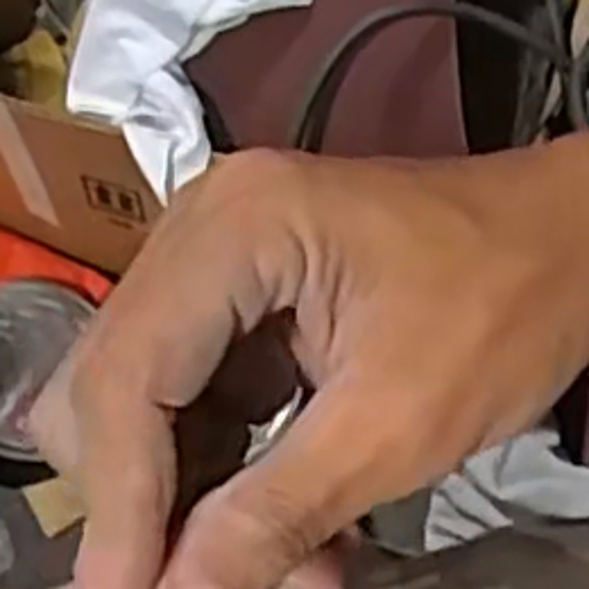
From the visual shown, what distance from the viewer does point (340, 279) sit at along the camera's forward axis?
0.264m

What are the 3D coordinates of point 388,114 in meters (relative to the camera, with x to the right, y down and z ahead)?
(0.043, -0.083, 0.609)

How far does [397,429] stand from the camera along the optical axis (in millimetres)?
261

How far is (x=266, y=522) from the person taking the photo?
0.253m

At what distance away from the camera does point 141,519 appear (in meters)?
0.247

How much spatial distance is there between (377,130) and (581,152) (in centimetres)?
32.2

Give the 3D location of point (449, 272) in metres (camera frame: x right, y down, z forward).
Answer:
(0.031, -0.004, 0.264)

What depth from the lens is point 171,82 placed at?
0.631 meters

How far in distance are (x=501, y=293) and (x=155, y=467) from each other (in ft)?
0.252

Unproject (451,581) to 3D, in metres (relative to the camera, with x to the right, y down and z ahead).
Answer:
(0.036, 0.065, 0.313)

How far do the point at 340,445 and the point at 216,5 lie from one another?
0.388 metres

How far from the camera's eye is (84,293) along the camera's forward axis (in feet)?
2.534

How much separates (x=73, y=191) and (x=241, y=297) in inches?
18.64

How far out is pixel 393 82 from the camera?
1.964 feet

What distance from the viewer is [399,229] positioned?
26.3cm

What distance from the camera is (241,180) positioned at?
26.2cm
